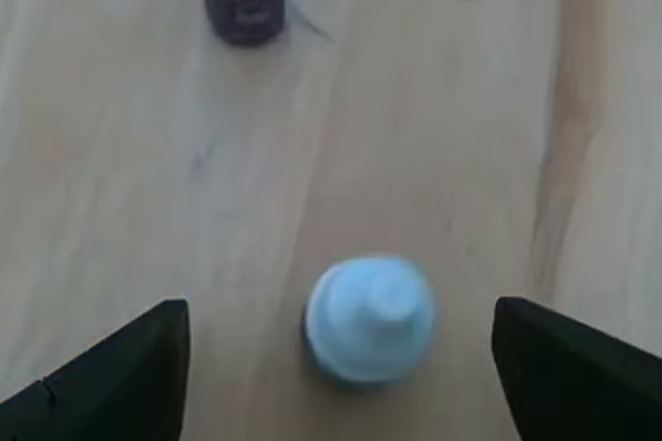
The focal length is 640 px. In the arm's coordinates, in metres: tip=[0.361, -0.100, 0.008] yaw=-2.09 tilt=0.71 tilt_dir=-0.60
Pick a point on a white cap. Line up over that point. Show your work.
White cap: pixel (368, 309)
Where the gripper would land: (338, 320)
Error right in the image ≈ 0.001 m
Error up in the image ≈ -0.003 m
Image right, in the arm's axes = (cos(yaw), sin(yaw)) = (cos(-2.09), sin(-2.09)) = (-0.496, -0.868)
Image up, in the arm's axes = (-sin(yaw), cos(yaw)) = (0.868, -0.496)
Move = error right × image right + error up × image up = 0.001 × (-0.496, -0.868) + (-0.003) × (0.868, -0.496) = (-0.003, 0.001) m
Target = tip + move = (0.361, -0.100) + (-0.003, 0.001) = (0.358, -0.099) m
Distance to move = √((-0.003)² + 0.001²) = 0.003 m
Already lined up (within 0.02 m)? 0.003 < 0.02, so yes
